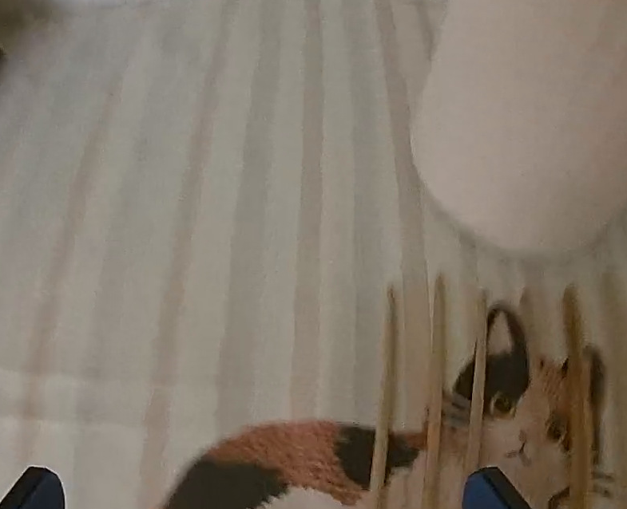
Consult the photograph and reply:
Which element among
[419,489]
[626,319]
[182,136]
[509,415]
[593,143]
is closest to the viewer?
[593,143]

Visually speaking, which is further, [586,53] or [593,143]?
[593,143]

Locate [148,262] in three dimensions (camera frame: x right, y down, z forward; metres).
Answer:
(-0.104, 0.004, 0.297)

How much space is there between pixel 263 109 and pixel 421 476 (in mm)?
277

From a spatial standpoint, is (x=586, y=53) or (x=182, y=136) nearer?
(x=586, y=53)

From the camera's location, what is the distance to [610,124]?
0.665ft

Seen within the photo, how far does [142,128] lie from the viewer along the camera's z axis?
0.351 metres

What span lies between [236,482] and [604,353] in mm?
248

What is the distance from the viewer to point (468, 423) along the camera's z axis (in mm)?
259

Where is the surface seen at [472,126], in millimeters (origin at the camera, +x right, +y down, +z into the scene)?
(88, -72, 255)

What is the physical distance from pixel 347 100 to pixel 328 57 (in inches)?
2.20

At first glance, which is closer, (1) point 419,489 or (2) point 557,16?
(2) point 557,16

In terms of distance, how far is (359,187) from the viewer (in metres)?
0.332

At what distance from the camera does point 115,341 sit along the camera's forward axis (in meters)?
0.271

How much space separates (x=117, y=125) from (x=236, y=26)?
0.149m

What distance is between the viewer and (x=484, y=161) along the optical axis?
26.5cm

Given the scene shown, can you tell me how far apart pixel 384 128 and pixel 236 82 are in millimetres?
123

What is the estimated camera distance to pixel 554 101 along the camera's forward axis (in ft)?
0.675

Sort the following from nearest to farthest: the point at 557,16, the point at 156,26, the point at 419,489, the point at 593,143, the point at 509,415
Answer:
the point at 557,16, the point at 593,143, the point at 419,489, the point at 509,415, the point at 156,26

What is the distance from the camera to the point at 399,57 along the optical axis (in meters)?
0.399

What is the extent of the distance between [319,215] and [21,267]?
0.206m

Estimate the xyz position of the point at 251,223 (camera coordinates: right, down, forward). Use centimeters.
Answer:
(-4.0, -2.0, 31.4)

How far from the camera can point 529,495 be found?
0.237 meters
